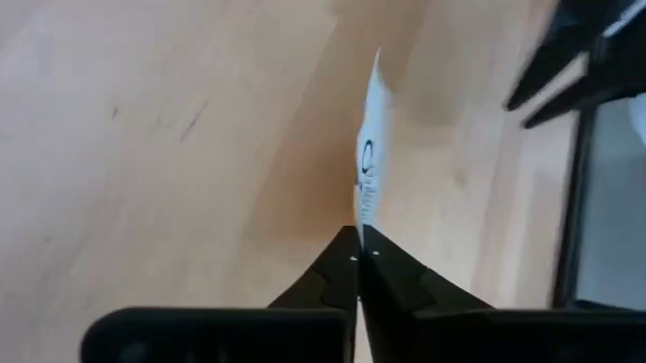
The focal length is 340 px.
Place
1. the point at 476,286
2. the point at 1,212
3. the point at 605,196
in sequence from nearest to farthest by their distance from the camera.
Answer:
the point at 1,212
the point at 476,286
the point at 605,196

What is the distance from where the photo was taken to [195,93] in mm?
131

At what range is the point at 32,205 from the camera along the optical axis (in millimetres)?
103

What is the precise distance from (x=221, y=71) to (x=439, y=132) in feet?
0.410

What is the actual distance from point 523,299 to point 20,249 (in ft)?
0.846

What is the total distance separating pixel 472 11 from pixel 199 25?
0.595ft

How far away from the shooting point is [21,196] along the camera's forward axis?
0.102 m

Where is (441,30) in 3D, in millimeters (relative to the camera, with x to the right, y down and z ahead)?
(73, -93, 206)

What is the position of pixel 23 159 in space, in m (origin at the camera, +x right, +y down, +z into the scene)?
(-0.093, -0.007, 0.103)

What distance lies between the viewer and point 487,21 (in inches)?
9.07

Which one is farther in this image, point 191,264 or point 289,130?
point 289,130

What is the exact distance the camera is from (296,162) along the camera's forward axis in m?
0.149

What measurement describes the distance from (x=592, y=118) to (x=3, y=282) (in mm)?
385

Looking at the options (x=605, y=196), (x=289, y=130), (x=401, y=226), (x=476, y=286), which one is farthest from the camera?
(x=605, y=196)

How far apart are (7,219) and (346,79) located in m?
0.140

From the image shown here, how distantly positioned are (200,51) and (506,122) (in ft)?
0.651

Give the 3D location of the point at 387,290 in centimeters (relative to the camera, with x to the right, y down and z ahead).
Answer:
(1.4, 2.3, 7.2)

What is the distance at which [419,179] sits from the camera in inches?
7.22

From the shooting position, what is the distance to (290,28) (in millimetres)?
154

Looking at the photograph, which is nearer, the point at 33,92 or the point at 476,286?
the point at 33,92

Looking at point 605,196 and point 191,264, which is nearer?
point 191,264

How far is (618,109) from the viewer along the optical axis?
299 mm

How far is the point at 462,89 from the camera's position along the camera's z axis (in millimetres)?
209
